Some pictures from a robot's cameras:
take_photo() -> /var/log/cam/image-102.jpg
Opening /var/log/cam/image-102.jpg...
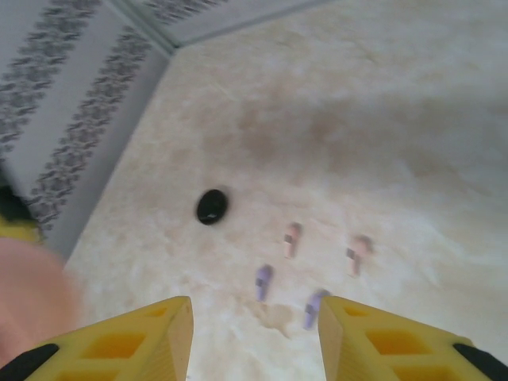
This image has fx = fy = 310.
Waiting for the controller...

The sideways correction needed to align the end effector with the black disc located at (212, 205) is 5.3 centimeters left.
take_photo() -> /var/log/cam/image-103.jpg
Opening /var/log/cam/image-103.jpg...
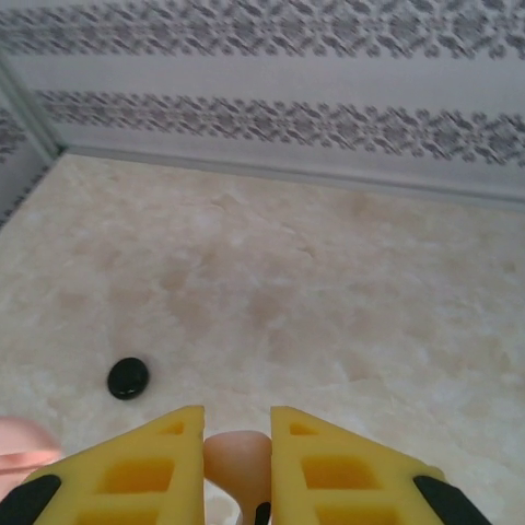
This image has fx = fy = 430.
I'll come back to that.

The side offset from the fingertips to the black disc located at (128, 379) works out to 12.0 centimeters left.
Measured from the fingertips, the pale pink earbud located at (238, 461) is 0.7 centimeters away.
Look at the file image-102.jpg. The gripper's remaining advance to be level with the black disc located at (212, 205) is 28.6 centimeters.
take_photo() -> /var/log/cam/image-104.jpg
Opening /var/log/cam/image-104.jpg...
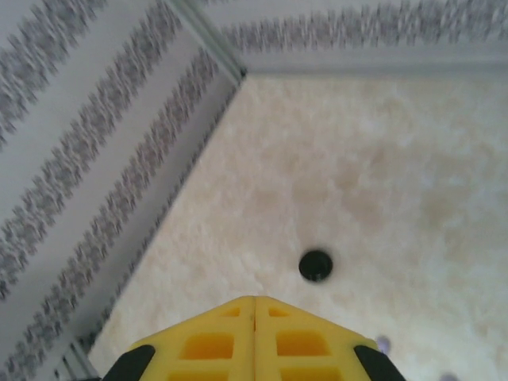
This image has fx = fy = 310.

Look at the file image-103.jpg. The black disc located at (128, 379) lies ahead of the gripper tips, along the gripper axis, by 31.0 centimeters.
